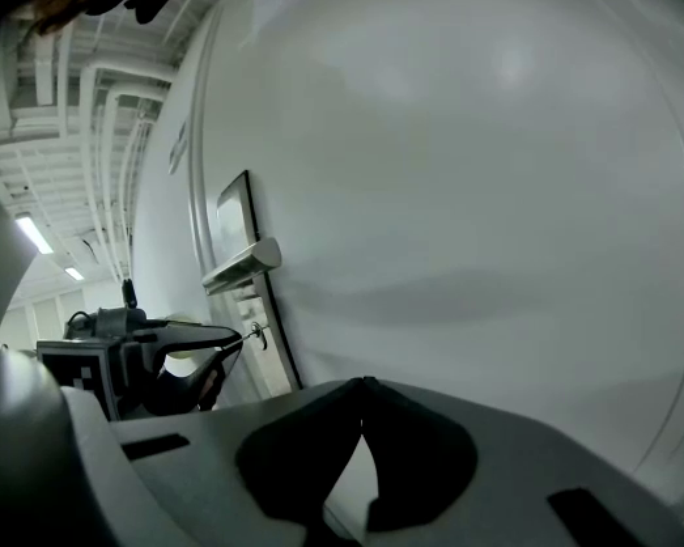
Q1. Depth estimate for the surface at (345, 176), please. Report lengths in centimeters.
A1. 15.3

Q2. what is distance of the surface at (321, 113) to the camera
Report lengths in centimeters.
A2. 15.5

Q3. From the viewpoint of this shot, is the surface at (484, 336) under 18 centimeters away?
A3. yep

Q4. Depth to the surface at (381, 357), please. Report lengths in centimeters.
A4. 16.2

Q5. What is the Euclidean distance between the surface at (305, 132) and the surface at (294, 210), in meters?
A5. 0.076

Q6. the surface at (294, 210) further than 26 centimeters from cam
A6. nope

